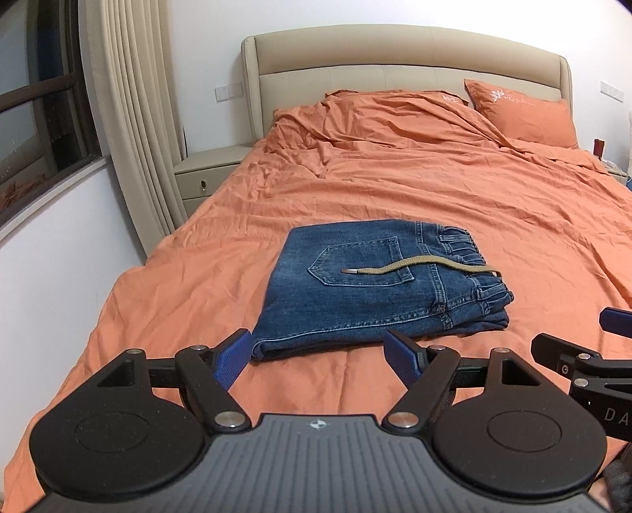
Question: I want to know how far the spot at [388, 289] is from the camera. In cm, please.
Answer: 34.3 cm

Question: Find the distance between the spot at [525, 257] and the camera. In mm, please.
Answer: 432 mm

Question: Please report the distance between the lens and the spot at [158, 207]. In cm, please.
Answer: 128.0 cm

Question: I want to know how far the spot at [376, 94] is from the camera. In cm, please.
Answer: 111.6 cm

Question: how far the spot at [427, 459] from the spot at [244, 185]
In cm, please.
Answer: 82.0 cm

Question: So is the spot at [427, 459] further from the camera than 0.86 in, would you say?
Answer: yep

